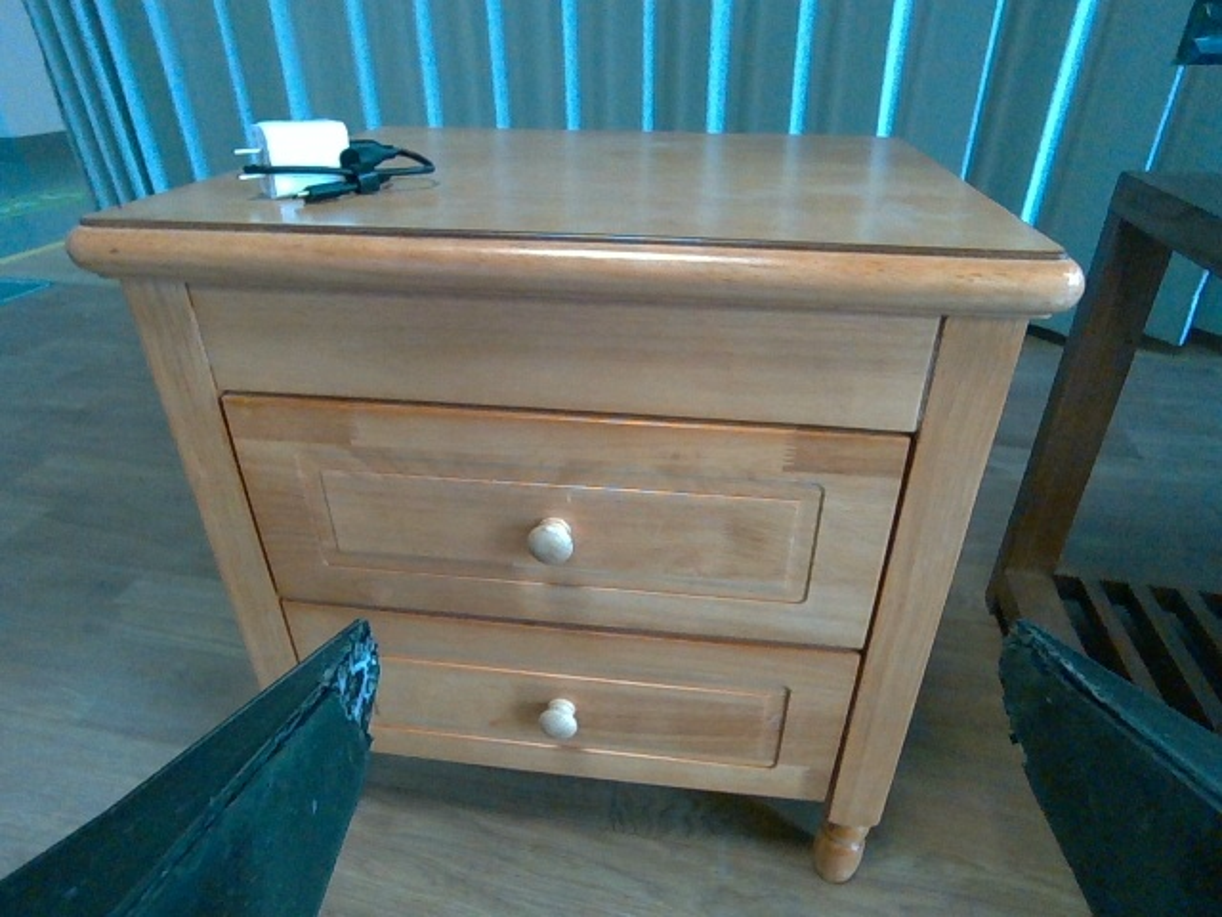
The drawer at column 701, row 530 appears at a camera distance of 16.6 inches.
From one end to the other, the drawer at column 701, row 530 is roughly 14.4 inches.
